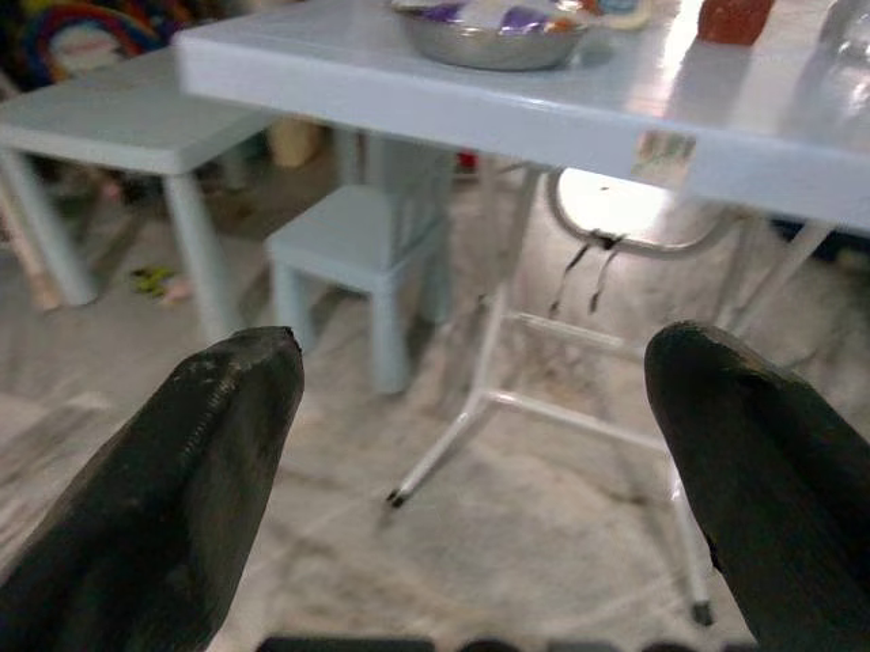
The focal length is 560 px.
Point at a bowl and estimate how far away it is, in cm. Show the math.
Position in the image: (451, 44)
Edges: (407, 36), (572, 51)
Span in pixels = √((572 − 407)² + (51 − 36)²) = 166 px
Physical span ≈ 11.2 cm
Depth = focal length × physical span ÷ span in pixels = 560 × 11.2 ÷ 166 = 37.8 cm
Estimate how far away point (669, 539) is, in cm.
88.6
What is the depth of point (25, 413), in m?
1.06
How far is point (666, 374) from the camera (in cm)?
9.5
